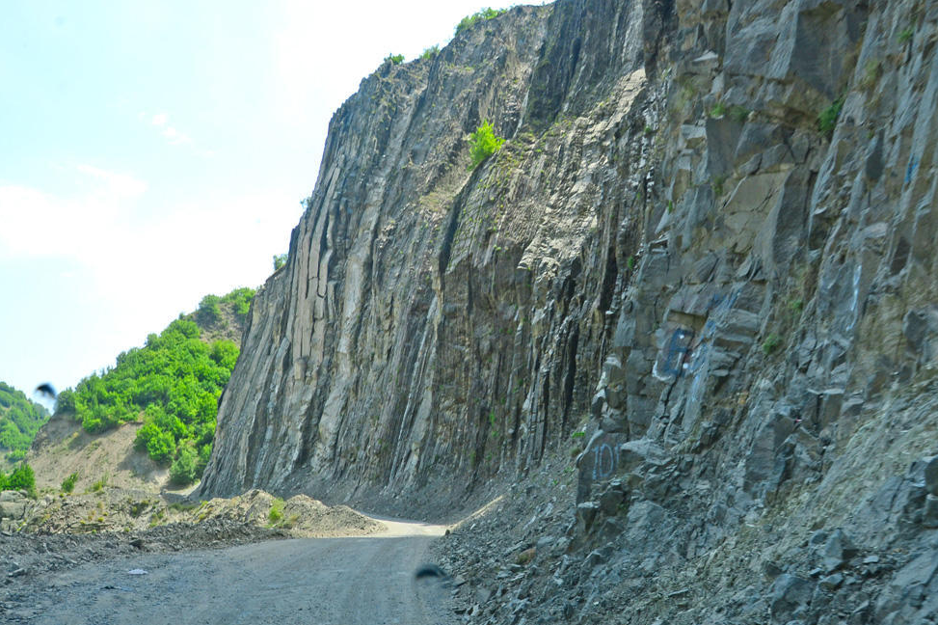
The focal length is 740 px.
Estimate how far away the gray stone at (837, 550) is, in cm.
478.1
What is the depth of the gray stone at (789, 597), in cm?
489.1
